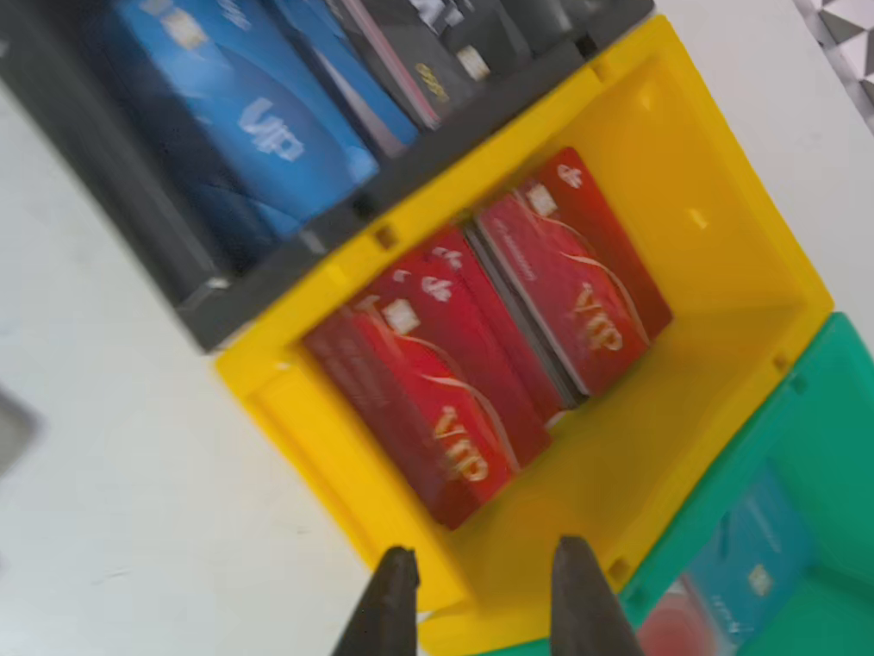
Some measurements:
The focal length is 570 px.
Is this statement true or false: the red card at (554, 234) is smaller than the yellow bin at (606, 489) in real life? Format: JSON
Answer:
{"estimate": "true"}
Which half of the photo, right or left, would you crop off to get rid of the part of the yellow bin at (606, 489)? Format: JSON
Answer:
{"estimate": "right"}
